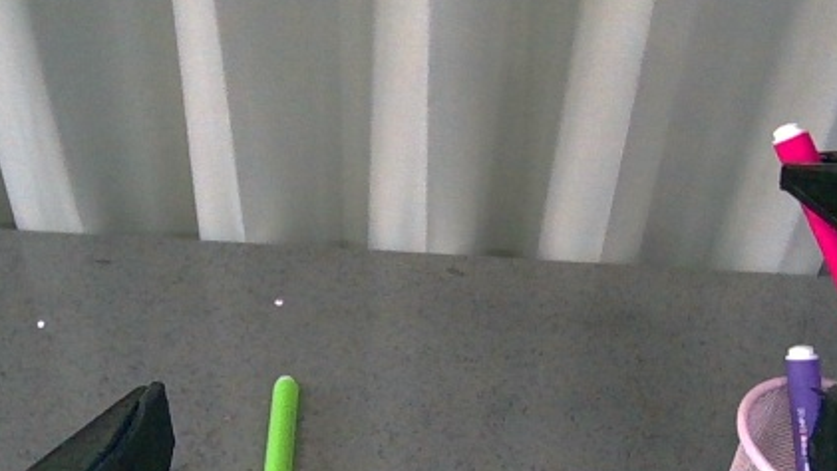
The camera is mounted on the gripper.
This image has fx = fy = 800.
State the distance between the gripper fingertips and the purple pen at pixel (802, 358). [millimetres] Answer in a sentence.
Measured at the fingertips, my distance to the purple pen at pixel (802, 358) is 327 mm.
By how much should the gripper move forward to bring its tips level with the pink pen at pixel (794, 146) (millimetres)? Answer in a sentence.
The axial distance from the jaws to the pink pen at pixel (794, 146) is 218 mm.
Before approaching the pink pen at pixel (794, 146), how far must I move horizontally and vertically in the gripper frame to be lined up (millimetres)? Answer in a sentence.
In the gripper's own frame, pointing the fingers straight at the pink pen at pixel (794, 146) calls for a shift of 145 mm to the right and 52 mm down.
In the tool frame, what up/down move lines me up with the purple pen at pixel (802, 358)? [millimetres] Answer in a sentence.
In the gripper's frame, the vertical correction needed to align with the purple pen at pixel (802, 358) is 162 mm down.
